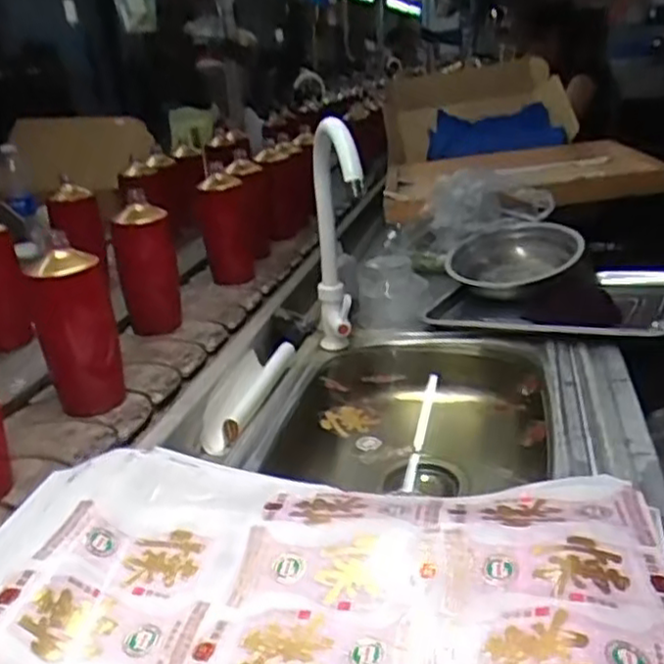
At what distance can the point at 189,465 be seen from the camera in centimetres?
68.0

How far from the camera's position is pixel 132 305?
1039 mm

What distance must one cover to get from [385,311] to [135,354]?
14.31 inches

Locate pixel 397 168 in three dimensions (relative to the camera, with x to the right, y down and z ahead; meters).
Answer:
(0.152, -0.382, 1.629)

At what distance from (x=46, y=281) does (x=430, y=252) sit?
667 mm

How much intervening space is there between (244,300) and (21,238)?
72.4 cm

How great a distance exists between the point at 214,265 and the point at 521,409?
65.6cm

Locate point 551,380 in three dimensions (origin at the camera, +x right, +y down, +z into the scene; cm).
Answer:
(26.8, 5.9, 84.8)

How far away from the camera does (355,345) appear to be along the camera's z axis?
1023mm

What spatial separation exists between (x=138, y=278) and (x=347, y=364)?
1.096ft

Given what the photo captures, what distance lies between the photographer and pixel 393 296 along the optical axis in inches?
40.41

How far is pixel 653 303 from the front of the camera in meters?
1.018

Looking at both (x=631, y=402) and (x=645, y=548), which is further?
(x=631, y=402)

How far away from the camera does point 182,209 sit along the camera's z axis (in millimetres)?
1514

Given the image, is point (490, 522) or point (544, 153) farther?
point (544, 153)

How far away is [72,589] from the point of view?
1.751ft

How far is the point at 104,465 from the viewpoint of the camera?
2.193 feet

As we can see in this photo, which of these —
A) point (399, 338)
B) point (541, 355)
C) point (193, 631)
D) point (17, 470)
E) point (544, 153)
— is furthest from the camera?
point (544, 153)

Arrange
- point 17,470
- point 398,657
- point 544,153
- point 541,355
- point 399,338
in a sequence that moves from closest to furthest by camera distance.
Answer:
point 398,657 < point 17,470 < point 541,355 < point 399,338 < point 544,153

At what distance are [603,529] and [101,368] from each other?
0.568m

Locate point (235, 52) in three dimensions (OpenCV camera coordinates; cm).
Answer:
(-31.0, -89.9, 223.6)

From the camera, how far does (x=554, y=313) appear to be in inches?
41.44

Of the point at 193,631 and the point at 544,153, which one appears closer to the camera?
the point at 193,631
